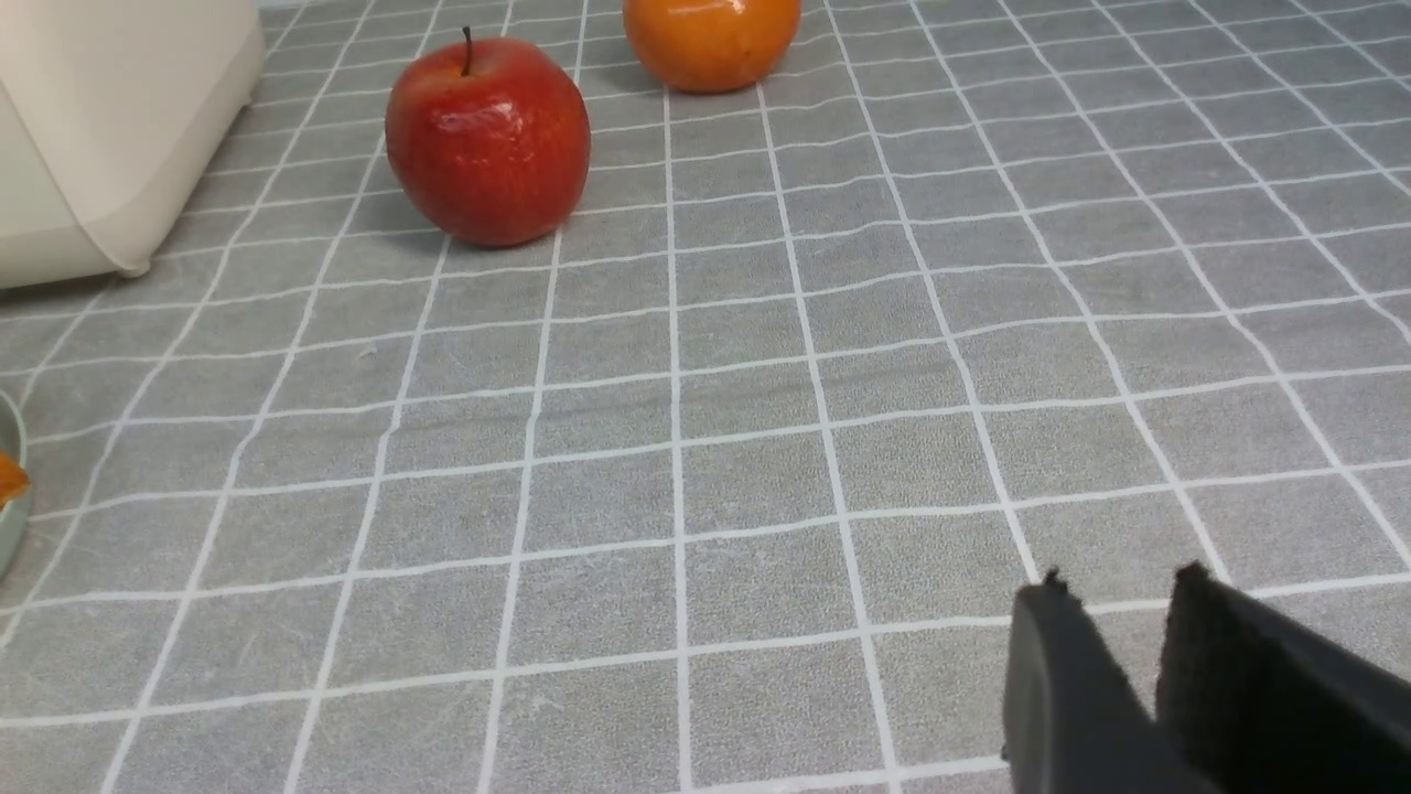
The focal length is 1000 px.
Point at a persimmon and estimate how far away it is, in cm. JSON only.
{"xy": [708, 42], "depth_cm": 47.2}
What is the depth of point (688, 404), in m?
0.335
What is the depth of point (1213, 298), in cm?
34.6
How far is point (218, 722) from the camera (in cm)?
26.0
